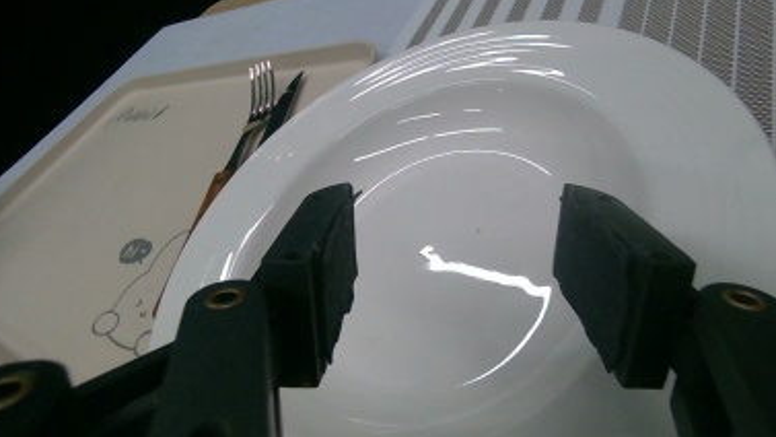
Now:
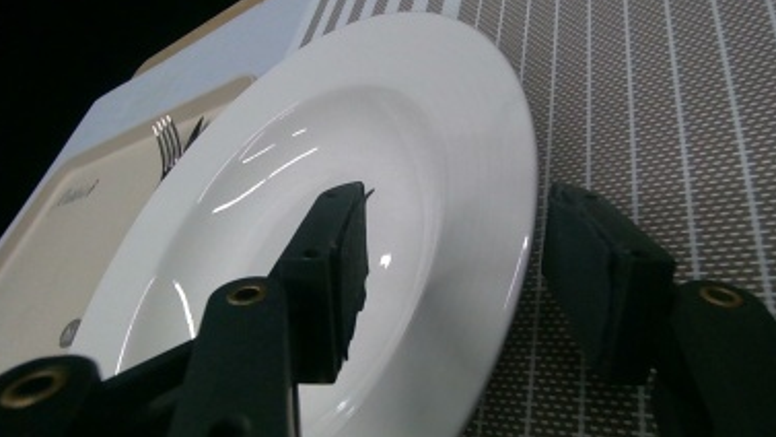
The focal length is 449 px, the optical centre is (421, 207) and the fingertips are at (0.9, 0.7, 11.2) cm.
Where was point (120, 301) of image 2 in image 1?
[228, 233]
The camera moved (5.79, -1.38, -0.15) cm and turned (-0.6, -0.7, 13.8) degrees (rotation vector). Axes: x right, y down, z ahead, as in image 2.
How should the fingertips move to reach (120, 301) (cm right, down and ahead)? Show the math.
Same point in image 1: (228, 233)
Lens distortion: small
Corrected for the turn = (228, 233) rotated by (0.6, 0.7, -13.8) degrees = (246, 273)
Disparity in x = 246 - 120 = 126 px
Pixels from centre = 246 - 421 = -175 px
Depth = (focal length × move right - pixels from centre × move ahead) / disparity = (449 × 5.79 - (-175) × (-0.15)) / 126 = (2599.71 - 26.25) / 126 = 2573.46 / 126 = 20.4 cm
Right of the camera = (x - centre x) × depth / focal length = (120 - 421) × 20.4 / 449 = -13.7 cm
Down from the camera = (y - centre y) × depth / focal length = (301 - 207) × 20.4 / 449 = 4.3 cm
From the fingertips = (right, down, depth) - fingertips = (-13.7, 4.3, 20.4) - (0.9, 0.7, 11.2) = (-14.6, 3.6, 9.2) cm
Would the fingertips close on that exact spot? no
